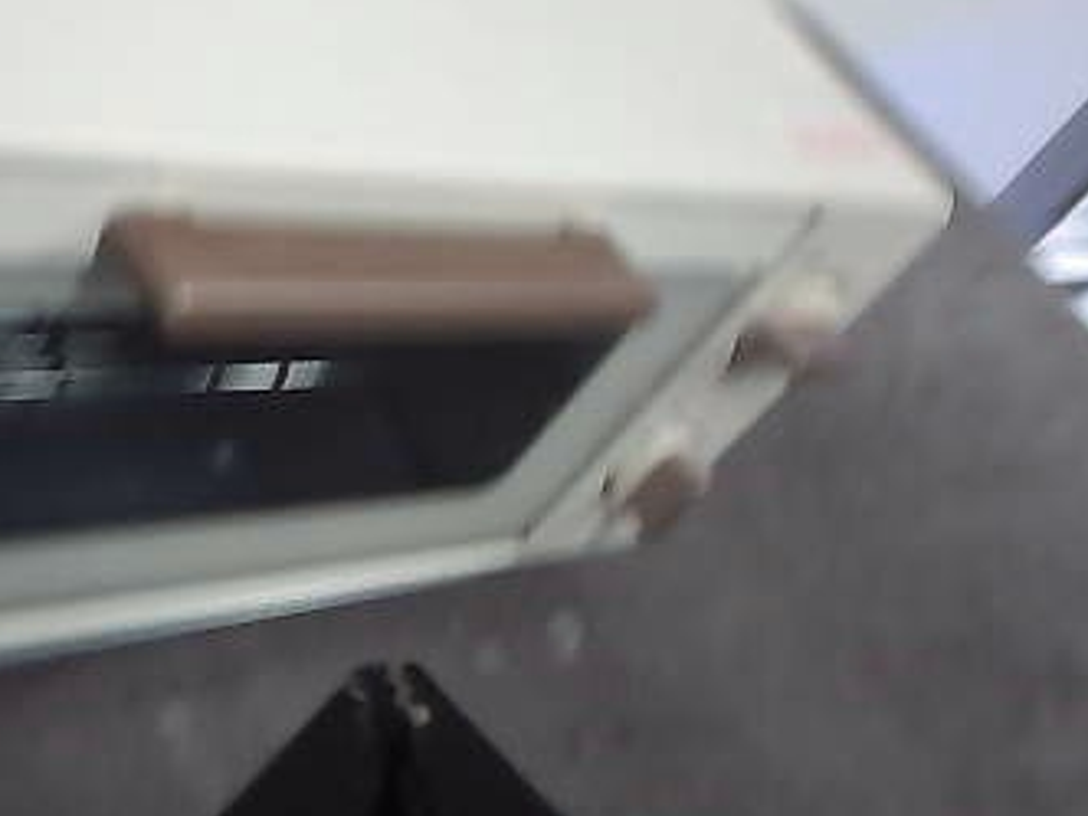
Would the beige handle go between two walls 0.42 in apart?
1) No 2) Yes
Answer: 1)
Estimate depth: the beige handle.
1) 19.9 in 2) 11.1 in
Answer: 2)
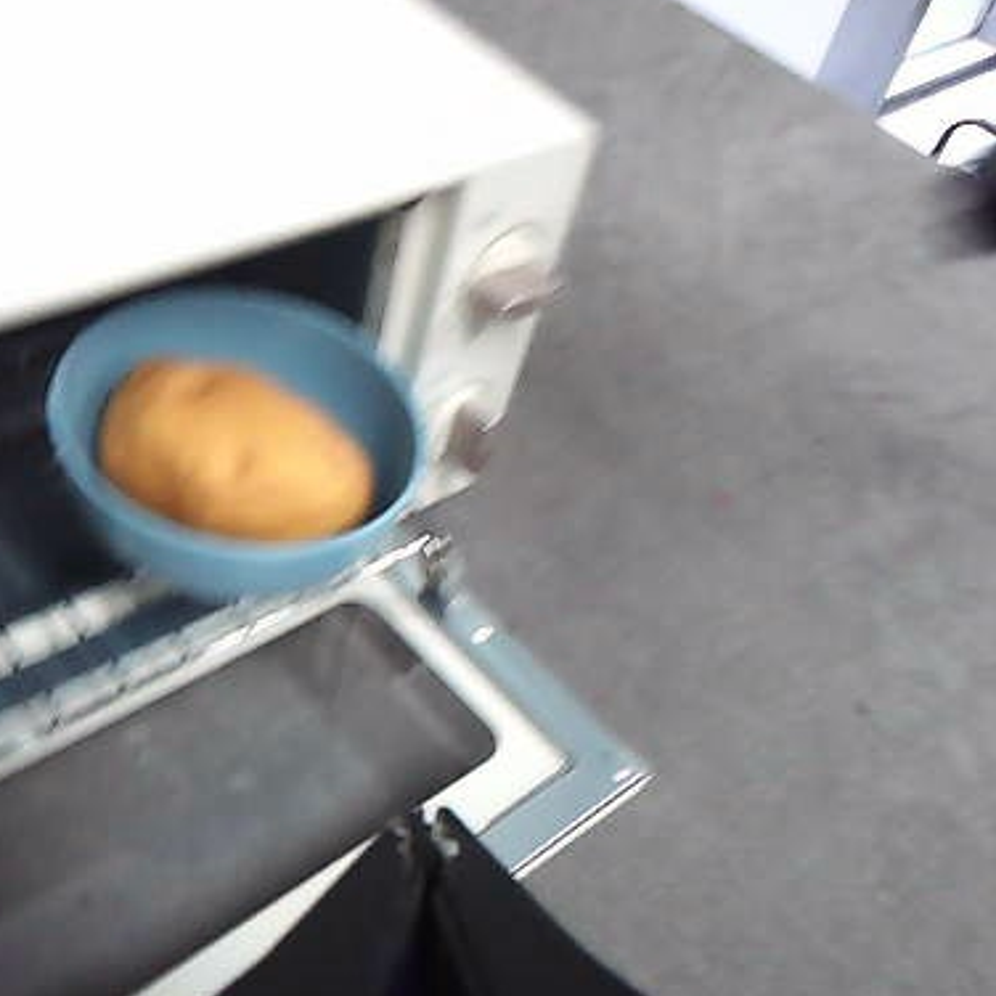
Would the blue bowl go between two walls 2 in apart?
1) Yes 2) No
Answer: 2)
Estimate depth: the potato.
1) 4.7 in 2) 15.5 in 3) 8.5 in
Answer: 2)
